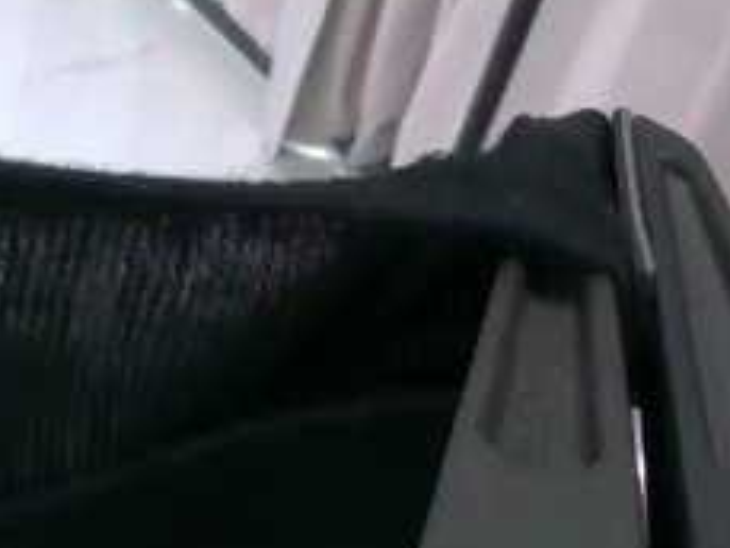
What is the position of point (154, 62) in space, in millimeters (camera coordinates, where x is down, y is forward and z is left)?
(-461, 2280, 443)

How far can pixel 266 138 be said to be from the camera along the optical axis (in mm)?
2131

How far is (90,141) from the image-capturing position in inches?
77.92

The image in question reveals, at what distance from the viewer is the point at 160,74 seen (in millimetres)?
2237

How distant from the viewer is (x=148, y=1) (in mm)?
2472

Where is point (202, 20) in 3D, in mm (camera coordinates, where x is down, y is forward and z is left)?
(-604, 2480, 376)

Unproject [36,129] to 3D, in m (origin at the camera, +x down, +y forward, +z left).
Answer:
(-0.270, 1.966, 0.586)

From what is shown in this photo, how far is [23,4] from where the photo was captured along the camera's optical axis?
229.7cm

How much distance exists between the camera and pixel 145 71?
223.1 cm

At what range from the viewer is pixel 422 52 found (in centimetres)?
193.6

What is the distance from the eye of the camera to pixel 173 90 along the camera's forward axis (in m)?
2.210

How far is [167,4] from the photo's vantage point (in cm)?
248.5
